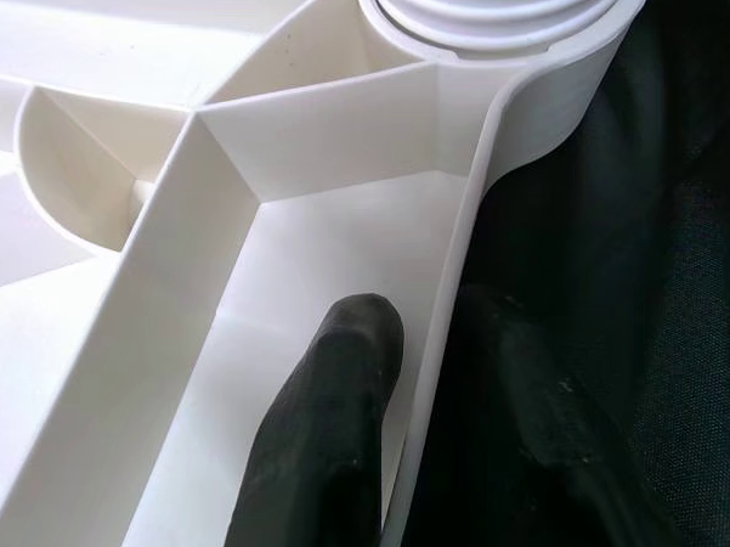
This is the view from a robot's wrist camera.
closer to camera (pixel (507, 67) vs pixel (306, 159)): pixel (507, 67)
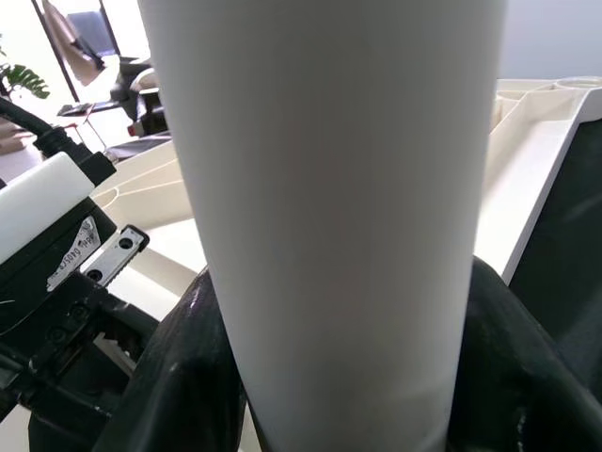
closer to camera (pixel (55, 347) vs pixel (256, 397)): pixel (256, 397)
